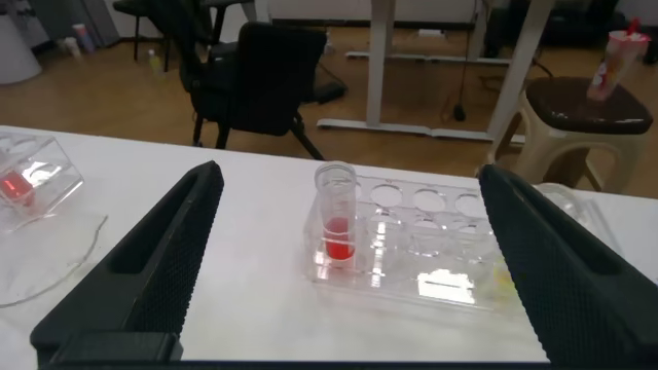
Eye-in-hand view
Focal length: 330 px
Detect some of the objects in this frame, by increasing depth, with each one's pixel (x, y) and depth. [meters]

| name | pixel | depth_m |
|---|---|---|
| clear plastic test tube | [335, 181] | 0.250 |
| pink tumbler with straw | [623, 48] | 0.885 |
| brown and beige stool | [560, 123] | 0.951 |
| black office chair | [260, 88] | 0.974 |
| plastic bottle | [154, 61] | 2.177 |
| plastic bottle | [80, 30] | 2.636 |
| plastic bottle | [71, 43] | 2.678 |

